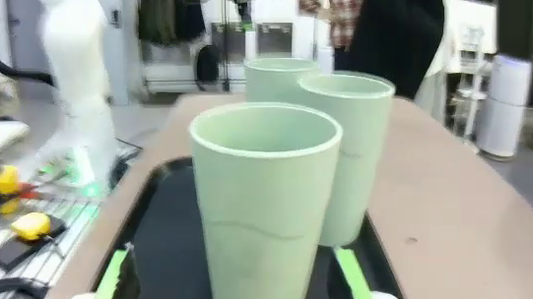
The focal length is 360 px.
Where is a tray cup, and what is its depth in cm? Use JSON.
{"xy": [264, 155], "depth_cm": 16.5}
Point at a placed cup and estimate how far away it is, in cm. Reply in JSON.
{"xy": [273, 78], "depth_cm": 37.1}
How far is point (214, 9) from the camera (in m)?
3.876
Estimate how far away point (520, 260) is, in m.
0.287
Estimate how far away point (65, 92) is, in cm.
66.7
